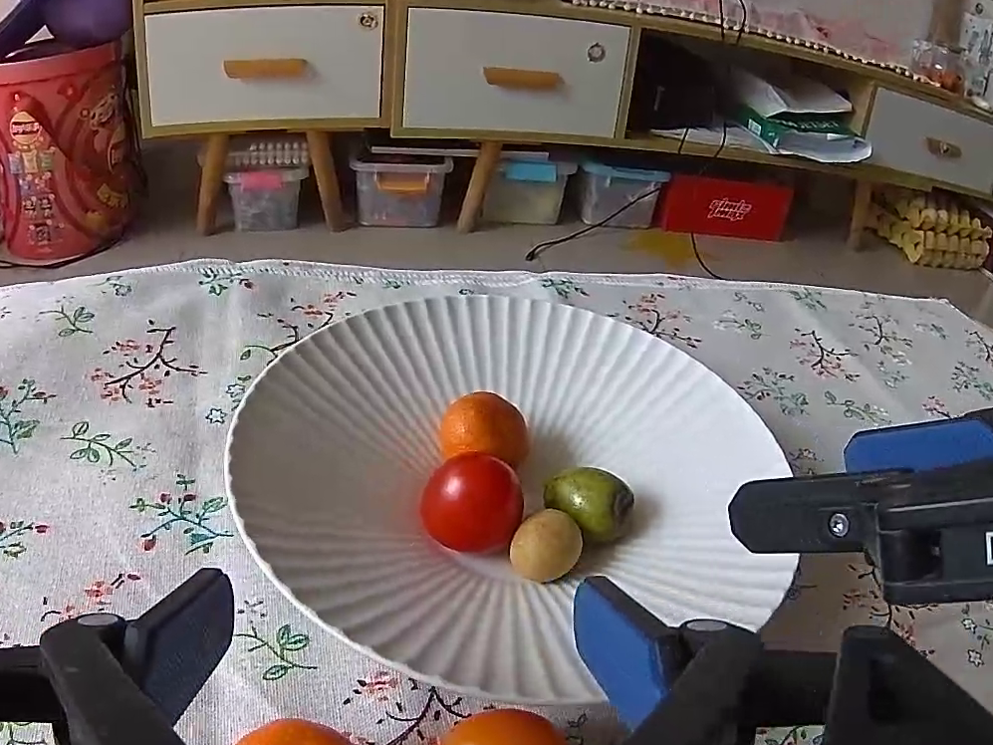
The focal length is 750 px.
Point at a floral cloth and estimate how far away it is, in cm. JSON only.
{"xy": [27, 452], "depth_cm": 29.0}
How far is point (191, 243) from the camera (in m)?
1.171
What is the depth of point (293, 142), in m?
1.125
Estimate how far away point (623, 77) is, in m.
1.067
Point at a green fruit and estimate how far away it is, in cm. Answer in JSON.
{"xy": [588, 504], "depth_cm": 25.9}
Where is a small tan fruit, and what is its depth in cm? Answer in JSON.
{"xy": [547, 544], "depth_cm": 24.7}
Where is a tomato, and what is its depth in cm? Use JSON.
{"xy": [472, 501], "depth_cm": 25.1}
